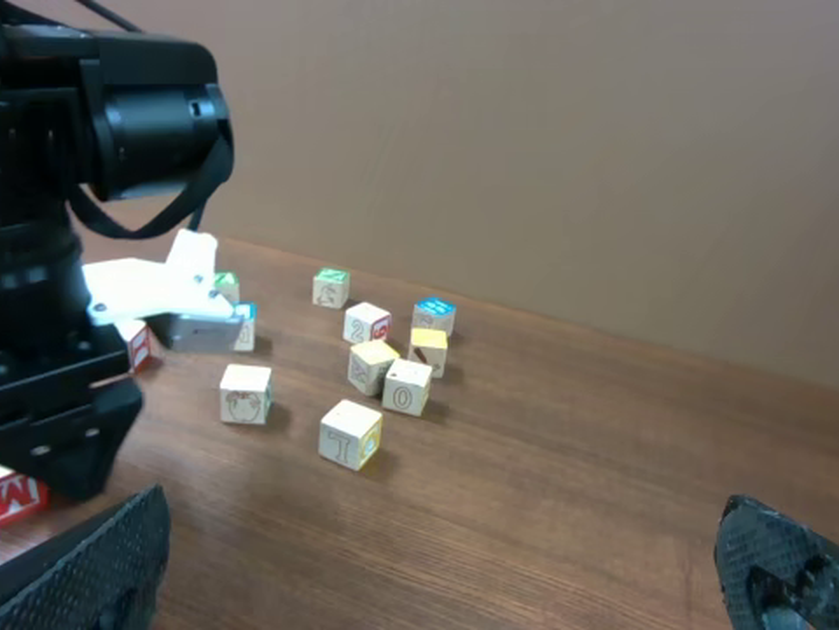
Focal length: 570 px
Question: Turn the image a quarter turn counterclockwise. Which of the red-lettered cube located at (4, 496) or the cream oval-marked cube located at (408, 375) would then be further left?
Answer: The cream oval-marked cube

Question: Working leftmost-first in the camera view, which should be grasped before the other, the red-lettered cube located at (4, 496) or the small wooden cube located at (346, 445)?
Answer: The red-lettered cube

Question: If the gripper were directly over the red-lettered cube located at (4, 496) but should be over the small wooden cube located at (346, 445), which way should it shift to correct the error, right or left?
Answer: Right

Question: Relative to the cream oval-marked cube located at (408, 375), does the red-lettered cube located at (4, 496) belong to the foreground or the background of the shot?
Answer: The foreground

Question: If the gripper ignored the item closer to the image's bottom edge, which of the red-lettered cube located at (4, 496) or the cream oval-marked cube located at (408, 375) would it pick?
Answer: The cream oval-marked cube

